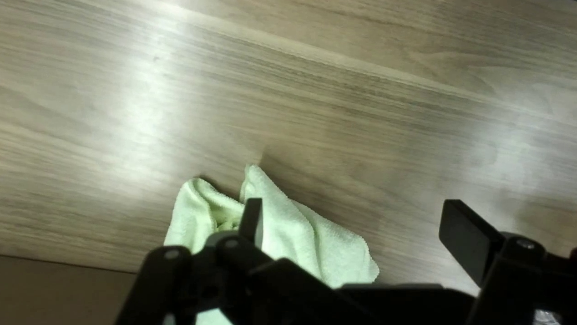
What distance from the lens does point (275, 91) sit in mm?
314

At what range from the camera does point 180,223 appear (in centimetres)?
29.2

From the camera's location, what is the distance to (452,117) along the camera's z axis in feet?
1.07

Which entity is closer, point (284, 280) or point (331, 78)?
point (284, 280)

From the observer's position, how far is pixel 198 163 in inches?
12.63

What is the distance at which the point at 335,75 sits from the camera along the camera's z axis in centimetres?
31.4

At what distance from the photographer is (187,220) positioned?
0.962 ft

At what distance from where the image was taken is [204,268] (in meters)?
0.11

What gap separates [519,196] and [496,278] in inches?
12.39

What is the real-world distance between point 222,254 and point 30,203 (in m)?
0.31

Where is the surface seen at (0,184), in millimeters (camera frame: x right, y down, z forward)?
(-270, 20, 314)

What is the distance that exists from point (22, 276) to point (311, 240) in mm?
260

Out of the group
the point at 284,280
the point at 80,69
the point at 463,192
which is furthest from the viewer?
the point at 463,192

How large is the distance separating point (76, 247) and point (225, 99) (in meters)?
0.21

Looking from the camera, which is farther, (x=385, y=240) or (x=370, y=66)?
(x=385, y=240)

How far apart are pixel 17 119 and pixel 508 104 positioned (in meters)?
0.46

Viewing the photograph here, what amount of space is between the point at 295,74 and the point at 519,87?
220 millimetres

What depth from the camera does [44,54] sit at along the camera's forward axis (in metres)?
0.30

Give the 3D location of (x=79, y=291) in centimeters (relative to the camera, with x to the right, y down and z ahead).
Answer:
(-18.3, 11.3, 29.4)

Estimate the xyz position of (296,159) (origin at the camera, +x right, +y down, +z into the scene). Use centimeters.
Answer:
(0.8, -0.2, 32.5)

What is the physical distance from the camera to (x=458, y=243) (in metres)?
0.14

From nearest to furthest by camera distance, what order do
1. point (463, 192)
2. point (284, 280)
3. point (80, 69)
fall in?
point (284, 280) < point (80, 69) < point (463, 192)

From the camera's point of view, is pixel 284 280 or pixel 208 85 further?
pixel 208 85
